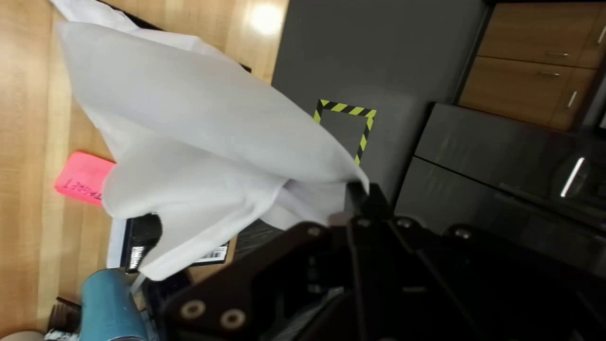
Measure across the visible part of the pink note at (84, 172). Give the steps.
True size: about 7.1 cm
Edges: (76, 199), (90, 154)
Size in the image = sqrt((90 - 76)^2 + (199 - 154)^2) = 47 px
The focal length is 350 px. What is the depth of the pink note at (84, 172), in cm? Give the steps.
Distance = focal length * true size / size in the image = 350 * 7.1 / 47 = 52.9 cm
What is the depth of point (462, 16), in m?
2.21
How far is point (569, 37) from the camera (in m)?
1.81
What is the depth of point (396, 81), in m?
2.10
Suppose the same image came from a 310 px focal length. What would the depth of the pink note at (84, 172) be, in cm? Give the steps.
Distance = focal length * true size / size in the image = 310 * 7.1 / 47 = 46.8 cm
